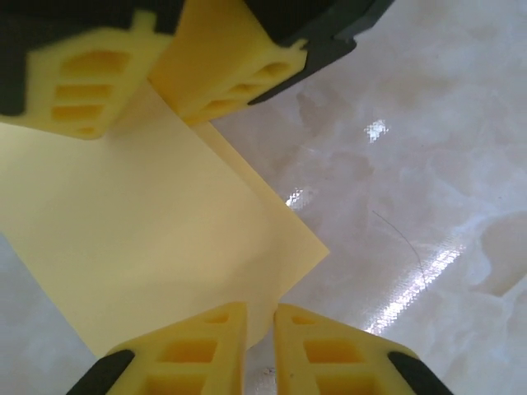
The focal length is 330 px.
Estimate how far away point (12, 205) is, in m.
0.131
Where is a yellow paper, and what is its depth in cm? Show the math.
Position in the image: (142, 232)
Opposite edges: (54, 302), (225, 142)
Size in the image = √((225 − 54)² + (302 − 142)²) = 234 px
True size ≈ 9.6 cm
Distance from the camera = focal length × true size ÷ size in the image = 330 × 9.6 ÷ 234 = 13.5 cm
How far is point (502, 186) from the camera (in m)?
0.131
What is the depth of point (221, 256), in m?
0.128
